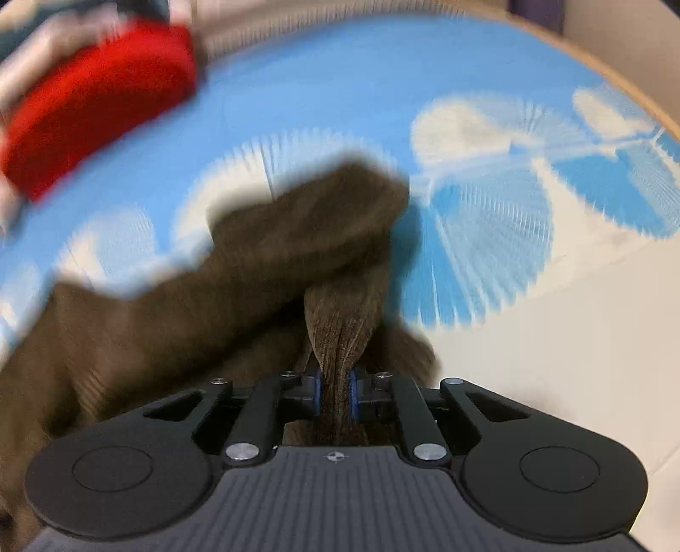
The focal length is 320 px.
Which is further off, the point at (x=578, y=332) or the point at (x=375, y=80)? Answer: the point at (x=375, y=80)
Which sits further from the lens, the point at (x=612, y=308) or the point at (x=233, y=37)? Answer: the point at (x=233, y=37)
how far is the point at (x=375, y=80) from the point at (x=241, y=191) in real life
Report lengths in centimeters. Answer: 31.4 centimeters
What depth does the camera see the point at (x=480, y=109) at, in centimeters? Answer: 38.5 centimeters
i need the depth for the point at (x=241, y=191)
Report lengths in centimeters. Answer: 36.2 centimeters
